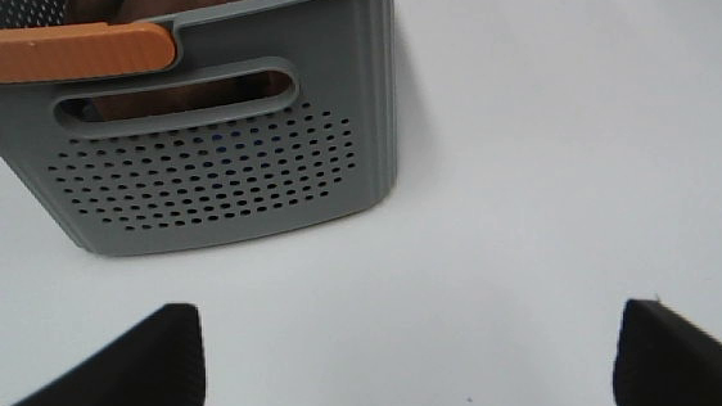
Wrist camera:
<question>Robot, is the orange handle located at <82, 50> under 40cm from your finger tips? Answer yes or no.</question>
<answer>Yes</answer>
